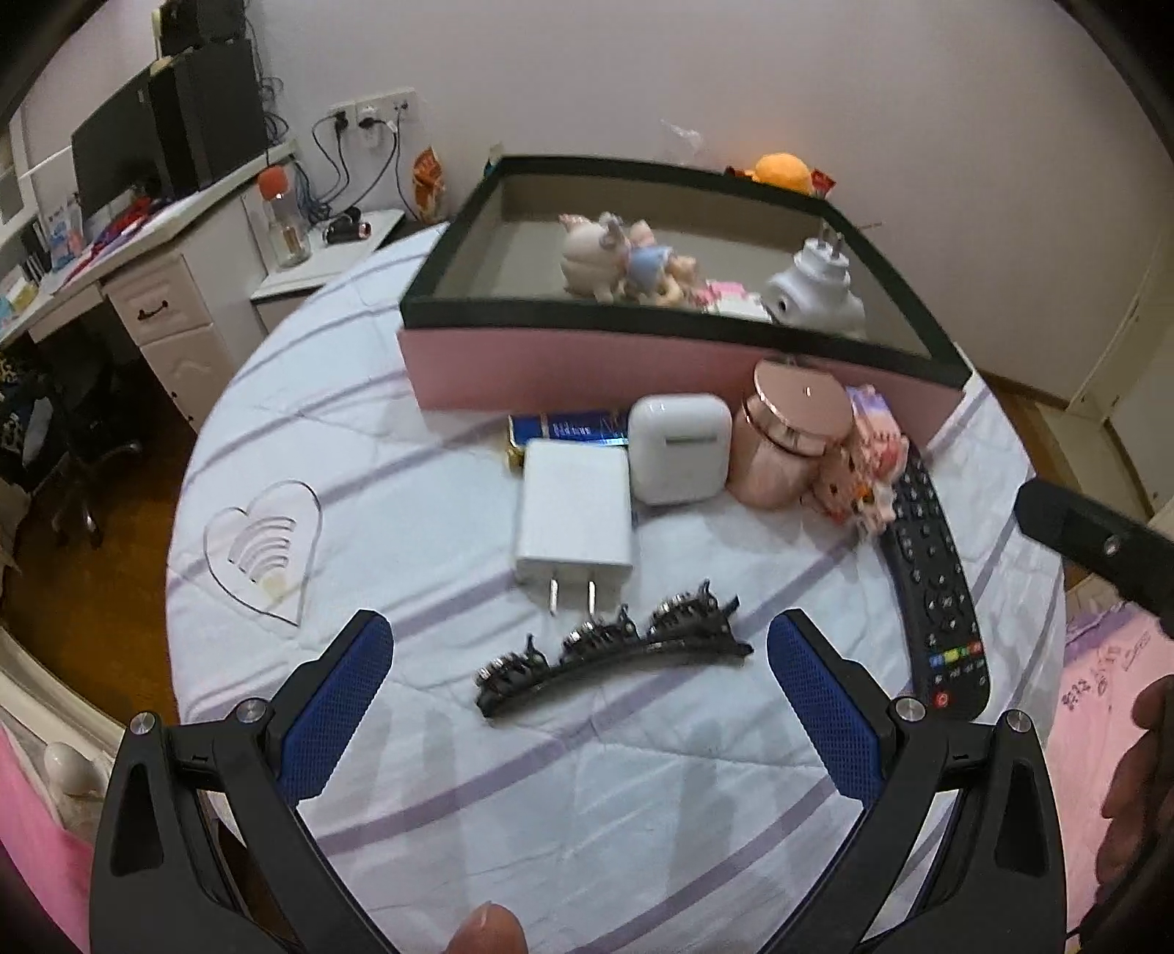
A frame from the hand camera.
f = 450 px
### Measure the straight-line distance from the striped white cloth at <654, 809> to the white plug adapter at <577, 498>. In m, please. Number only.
0.11

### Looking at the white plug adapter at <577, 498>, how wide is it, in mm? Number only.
39

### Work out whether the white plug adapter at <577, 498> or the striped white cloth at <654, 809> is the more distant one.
white plug adapter

